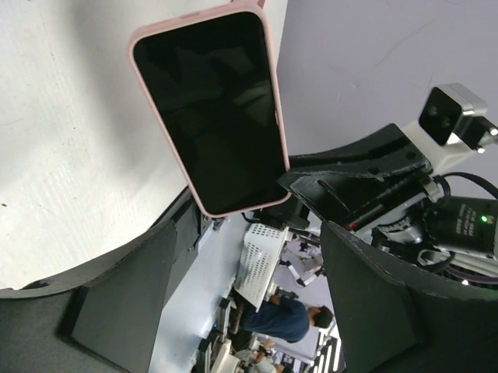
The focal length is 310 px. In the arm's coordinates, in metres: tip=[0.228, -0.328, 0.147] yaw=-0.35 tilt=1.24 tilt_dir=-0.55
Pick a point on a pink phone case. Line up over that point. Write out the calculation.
Pink phone case: at (206, 13)
Going straight down, the gripper lands at: (33, 156)
Offset right in the picture ≈ 0.088 m
Offset up in the picture ≈ 0.045 m
Picture right, in the arm's axes = (cos(yaw), sin(yaw)) = (cos(-0.35), sin(-0.35)) = (0.939, -0.343)
Picture up, in the arm's axes = (-sin(yaw), cos(yaw)) = (0.343, 0.939)
Move = offset right × picture right + offset up × picture up = 0.088 × (0.939, -0.343) + 0.045 × (0.343, 0.939) = (0.098, 0.012) m
New position = tip + move = (0.228, -0.328) + (0.098, 0.012) = (0.326, -0.316) m
Length of the move = √(0.098² + 0.012²) = 0.099 m
Lined up already (within 0.02 m)? 0.099 ≥ 0.02, so no
